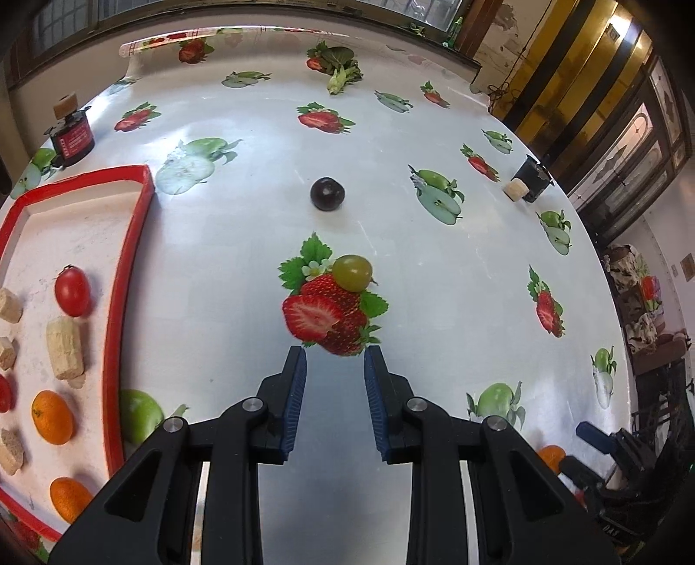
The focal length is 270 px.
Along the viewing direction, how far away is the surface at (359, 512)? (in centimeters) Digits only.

12.2

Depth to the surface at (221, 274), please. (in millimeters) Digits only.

176

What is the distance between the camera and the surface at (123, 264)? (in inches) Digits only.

5.2

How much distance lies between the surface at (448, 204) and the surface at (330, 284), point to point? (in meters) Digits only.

0.184

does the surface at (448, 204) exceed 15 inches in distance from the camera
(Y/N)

N

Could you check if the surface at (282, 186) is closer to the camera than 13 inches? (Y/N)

Y

